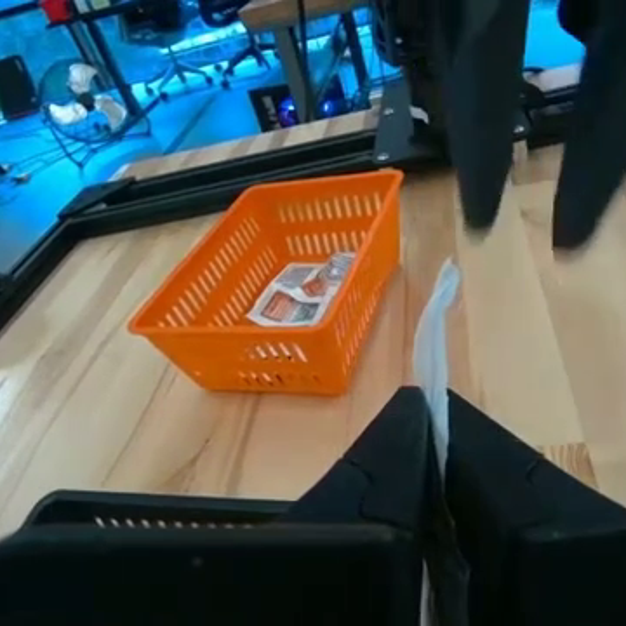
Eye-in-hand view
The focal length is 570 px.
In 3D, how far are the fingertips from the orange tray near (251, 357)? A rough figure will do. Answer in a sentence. The orange tray is located 191 millimeters from the end effector's fingertips.
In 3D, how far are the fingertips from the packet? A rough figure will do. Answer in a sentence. The packet is located 263 millimeters from the end effector's fingertips.
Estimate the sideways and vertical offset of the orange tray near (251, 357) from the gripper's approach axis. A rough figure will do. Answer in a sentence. In the gripper frame, pointing the fingers straight at the orange tray near (251, 357) calls for a shift of 74 millimeters left and 61 millimeters down.
